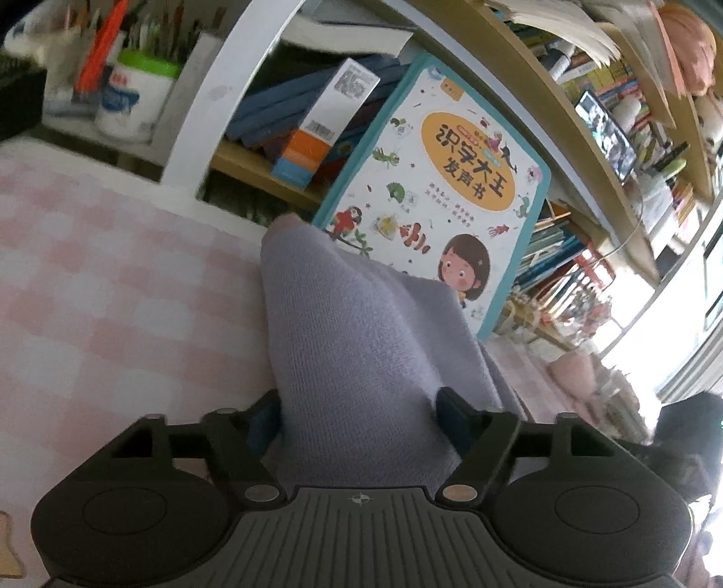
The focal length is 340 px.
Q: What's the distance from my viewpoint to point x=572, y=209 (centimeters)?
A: 63.9
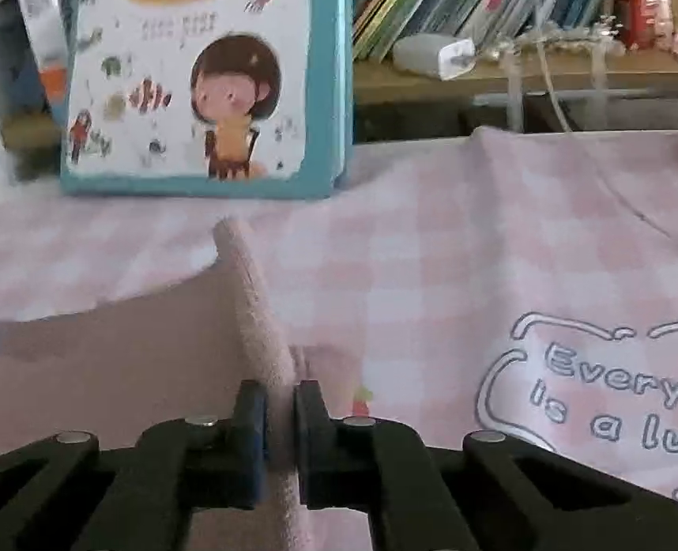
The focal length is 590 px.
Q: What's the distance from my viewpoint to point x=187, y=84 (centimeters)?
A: 41.2
